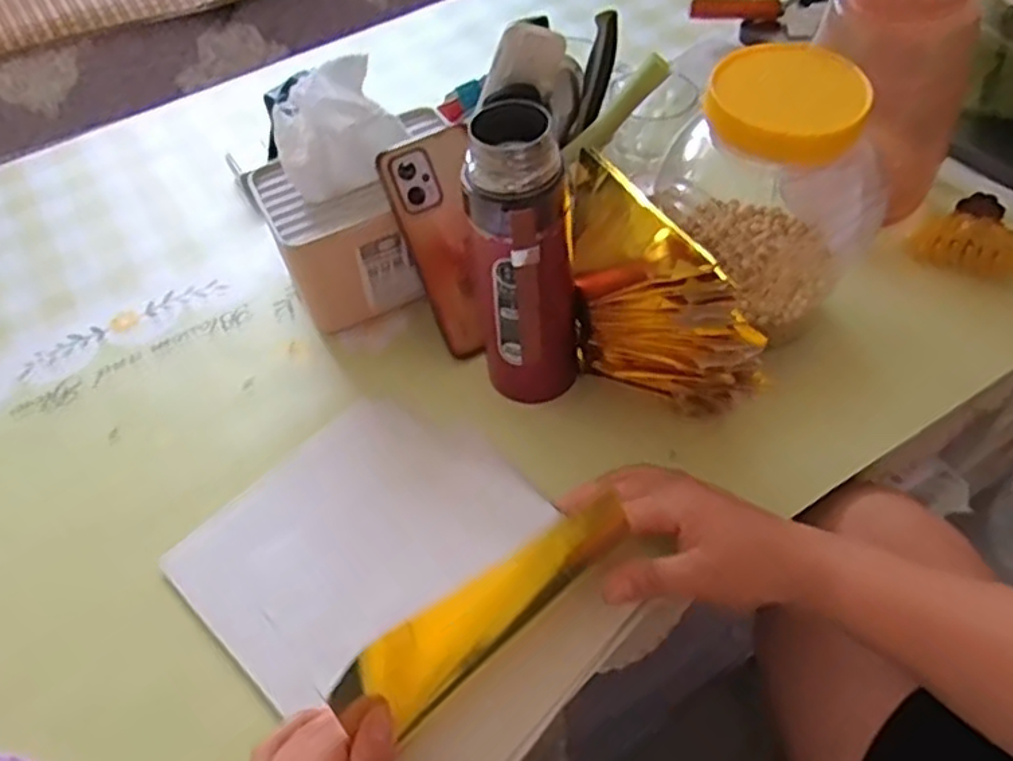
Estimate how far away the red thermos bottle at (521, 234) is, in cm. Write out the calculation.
Edges: (509, 100), (529, 403)
Actual size ≈ 19.9 cm
Size in the image = √((529 - 509)² + (403 - 100)²) = 304 px
Focal length ≈ 790 px
Distance from the camera = focal length · actual size / size in the image = 790 · 19.9 / 304 = 51.7 cm
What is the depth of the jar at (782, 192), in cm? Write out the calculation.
Edges: (859, 68), (713, 256)
Actual size ≈ 16.5 cm
Size in the image = √((859 - 713)² + (256 - 68)²) = 238 px
Distance from the camera = focal length · actual size / size in the image = 790 · 16.5 / 238 = 54.8 cm
